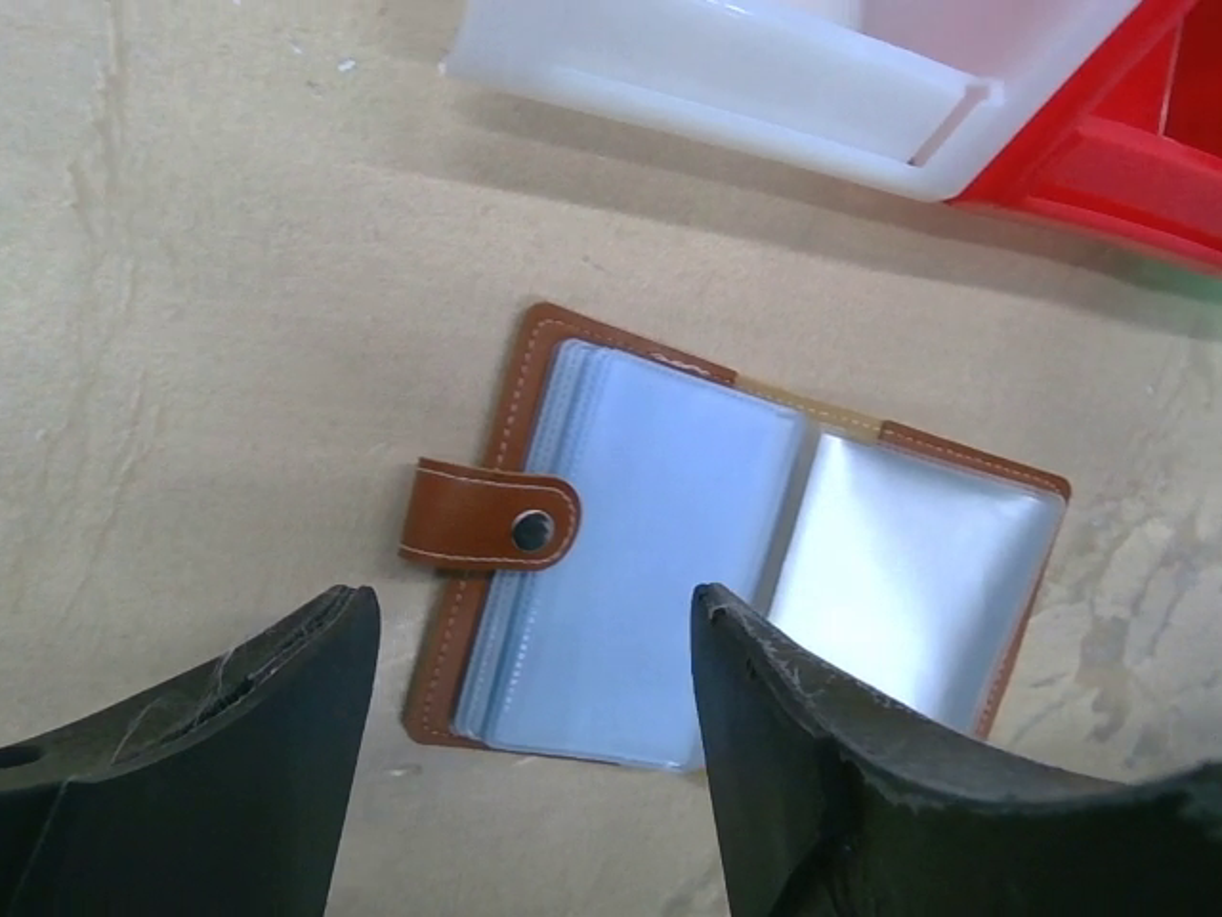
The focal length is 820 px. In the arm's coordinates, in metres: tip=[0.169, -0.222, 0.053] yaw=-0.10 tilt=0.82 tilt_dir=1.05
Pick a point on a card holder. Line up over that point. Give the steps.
Card holder: at (671, 478)
Spot straight below the gripper: (483, 572)
Gap right in the image ≈ 0.048 m
Gap up in the image ≈ 0.017 m
Image right, in the arm's axes = (cos(yaw), sin(yaw)) = (cos(-0.10), sin(-0.10)) = (0.995, -0.100)
Image up, in the arm's axes = (-sin(yaw), cos(yaw)) = (0.100, 0.995)
Move = gap right · image right + gap up · image up = 0.048 · (0.995, -0.100) + 0.017 · (0.100, 0.995) = (0.049, 0.012) m
New position = tip + move = (0.169, -0.222) + (0.049, 0.012) = (0.218, -0.210) m
Length of the move = √(0.049² + 0.012²) = 0.050 m
Already lined up (within 0.02 m)? 0.050 ≥ 0.02, so no
